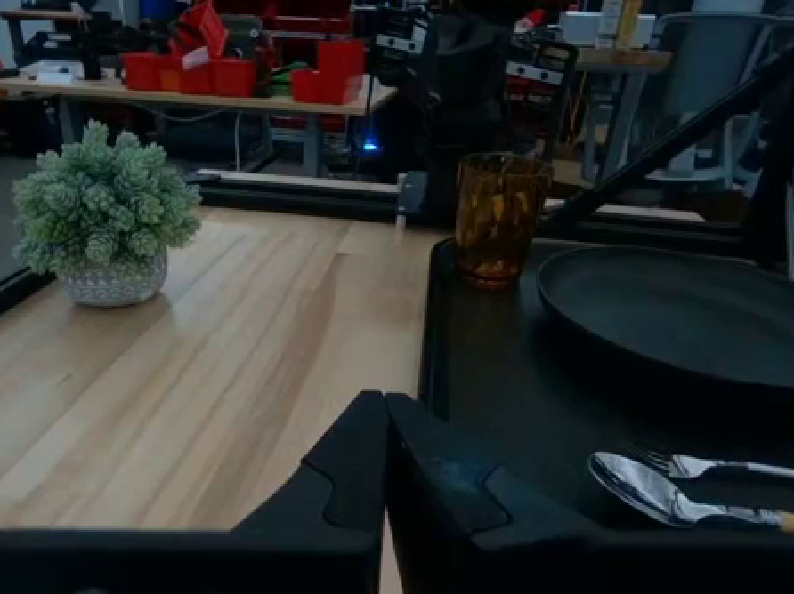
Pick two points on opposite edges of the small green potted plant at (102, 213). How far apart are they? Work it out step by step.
True size ≈ 13.1 cm
Endpoints: (58, 276), (152, 144)
Apparent size = √((152 − 58)² + (276 − 144)²) = 162 px
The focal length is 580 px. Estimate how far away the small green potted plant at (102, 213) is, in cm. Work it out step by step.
Depth = focal length × true size ÷ apparent size = 580 × 13.1 ÷ 162 = 46.9 cm
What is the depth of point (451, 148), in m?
0.665
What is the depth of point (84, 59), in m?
2.677
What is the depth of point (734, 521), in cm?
30.9
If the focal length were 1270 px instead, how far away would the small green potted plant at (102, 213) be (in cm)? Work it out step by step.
Depth = focal length × true size ÷ apparent size = 1270 × 13.1 ÷ 162 = 102.7 cm
